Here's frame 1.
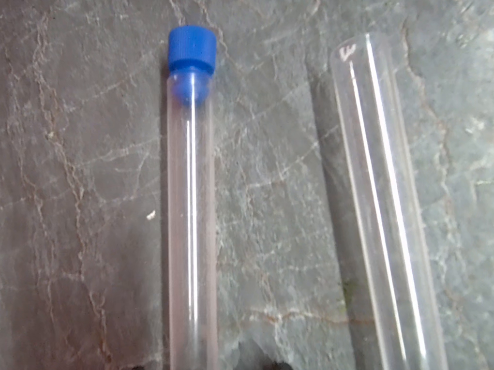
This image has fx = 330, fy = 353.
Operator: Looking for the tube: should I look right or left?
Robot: right
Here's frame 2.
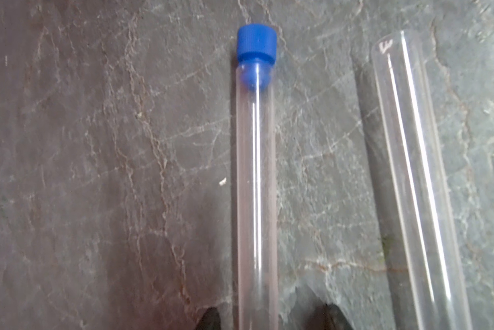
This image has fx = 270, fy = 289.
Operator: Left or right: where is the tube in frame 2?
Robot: right
